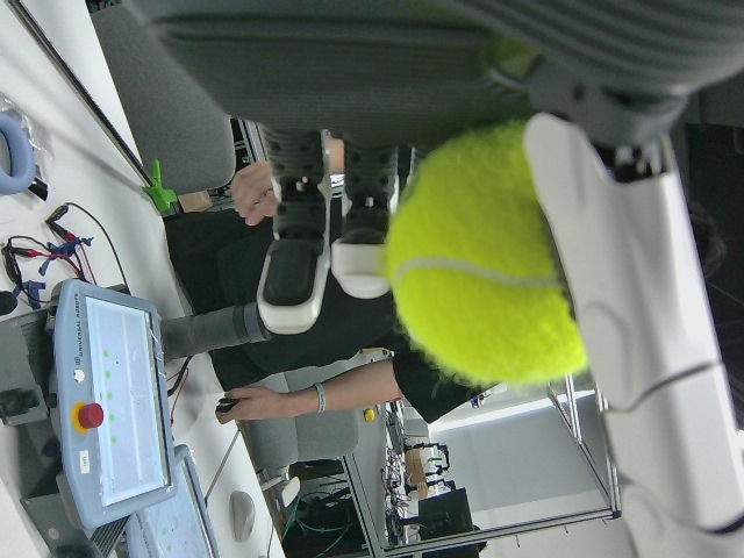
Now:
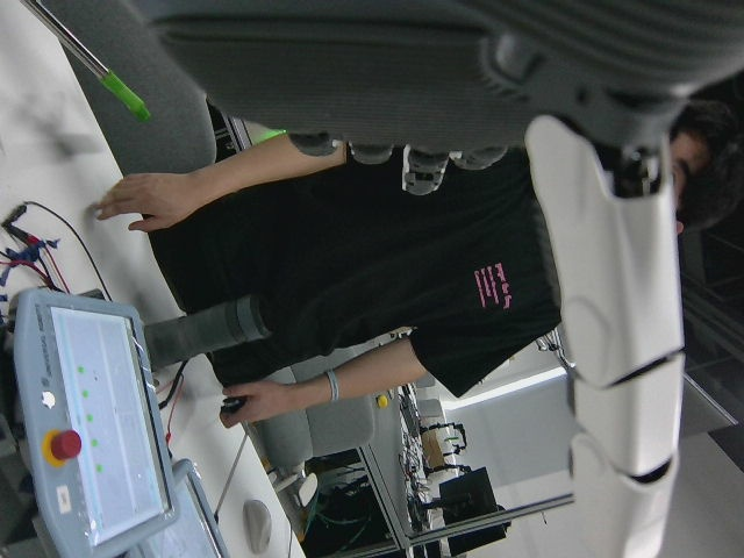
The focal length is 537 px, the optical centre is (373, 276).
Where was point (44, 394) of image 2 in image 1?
[76, 371]
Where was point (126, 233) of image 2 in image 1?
[147, 237]
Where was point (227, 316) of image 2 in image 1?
[234, 317]
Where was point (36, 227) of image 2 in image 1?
[74, 225]
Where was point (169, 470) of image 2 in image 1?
[171, 450]
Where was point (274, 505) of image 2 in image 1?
[259, 498]
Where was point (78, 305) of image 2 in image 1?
[108, 297]
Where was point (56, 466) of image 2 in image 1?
[80, 433]
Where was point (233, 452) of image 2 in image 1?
[225, 446]
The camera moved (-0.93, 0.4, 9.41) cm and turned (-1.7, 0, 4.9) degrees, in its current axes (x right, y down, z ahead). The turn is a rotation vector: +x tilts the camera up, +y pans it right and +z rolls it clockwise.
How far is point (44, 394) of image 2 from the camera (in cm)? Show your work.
Same point in image 1: (76, 371)
Lens distortion: small
Corrected for the turn = (76, 371) rotated by (1.7, 0, -4.9) degrees = (86, 379)
Disparity in x = 86 - 44 = 42 px
Pixels from centre = 86 - 373 = -287 px
Depth = (focal length · move right - pixels from centre · move ahead) / disparity = (537 · (-0.93) - (-287) · 9.41) / 42 = (-499.41 - (-2700.67)) / 42 = 2201.26 / 42 = 52.4 cm
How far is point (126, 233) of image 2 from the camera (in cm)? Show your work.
Same point in image 1: (147, 237)
Lens distortion: small
Corrected for the turn = (147, 237) rotated by (1.7, 0, -4.9) degrees = (143, 240)
Disparity in x = 143 - 126 = 17 px
Pixels from centre = 143 - 373 = -230 px
Depth = (focal length · move right - pixels from centre · move ahead) / disparity = (537 · (-0.93) - (-230) · 9.41) / 17 = (-499.41 - (-2164.3)) / 17 = 1664.89 / 17 = 97.9 cm
